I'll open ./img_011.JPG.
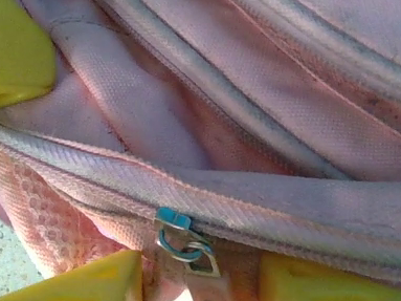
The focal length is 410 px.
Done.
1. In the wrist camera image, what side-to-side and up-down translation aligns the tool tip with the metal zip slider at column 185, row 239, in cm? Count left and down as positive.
[+0.3, -1.6]
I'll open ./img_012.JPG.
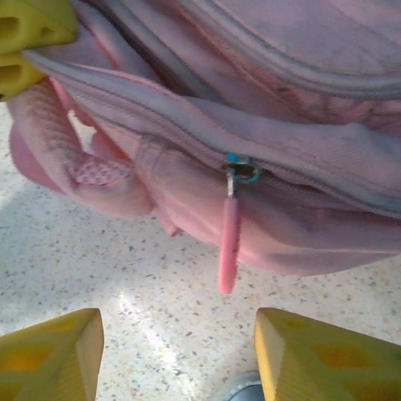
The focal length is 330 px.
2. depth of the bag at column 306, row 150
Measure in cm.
9.7
